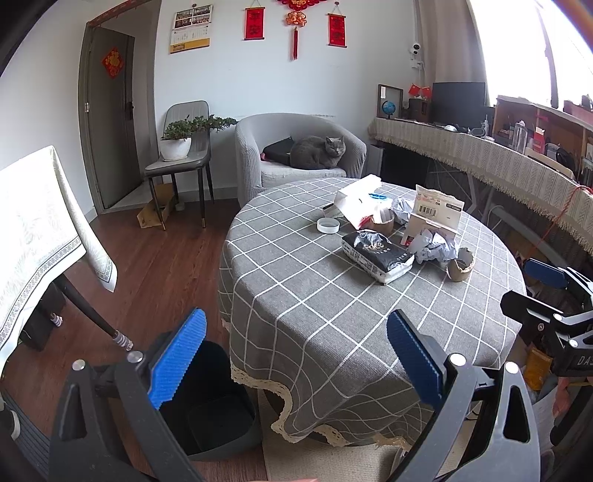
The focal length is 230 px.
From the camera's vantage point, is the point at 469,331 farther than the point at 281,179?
No

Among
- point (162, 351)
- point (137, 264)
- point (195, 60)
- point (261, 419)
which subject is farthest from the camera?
point (195, 60)

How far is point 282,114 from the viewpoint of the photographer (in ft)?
4.693

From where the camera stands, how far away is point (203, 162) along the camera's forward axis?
3.974ft

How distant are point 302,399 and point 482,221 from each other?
1.328 meters

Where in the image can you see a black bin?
(219,404)

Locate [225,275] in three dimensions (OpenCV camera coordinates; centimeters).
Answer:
(-10.0, 4.3, 31.9)

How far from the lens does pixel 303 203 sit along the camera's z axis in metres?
0.383

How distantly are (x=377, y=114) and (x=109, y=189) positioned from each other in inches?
103.91

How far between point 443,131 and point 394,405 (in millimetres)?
1236

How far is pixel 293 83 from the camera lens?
4.451 feet

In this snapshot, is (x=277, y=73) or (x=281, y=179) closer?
(x=281, y=179)

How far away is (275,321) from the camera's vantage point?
0.183 metres

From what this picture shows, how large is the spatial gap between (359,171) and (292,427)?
124.3cm

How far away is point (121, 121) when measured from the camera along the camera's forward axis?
169.3 cm

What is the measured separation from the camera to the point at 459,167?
82.8 centimetres

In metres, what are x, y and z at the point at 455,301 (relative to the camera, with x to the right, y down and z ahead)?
(0.170, 0.058, 0.192)

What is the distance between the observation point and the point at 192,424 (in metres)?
0.433
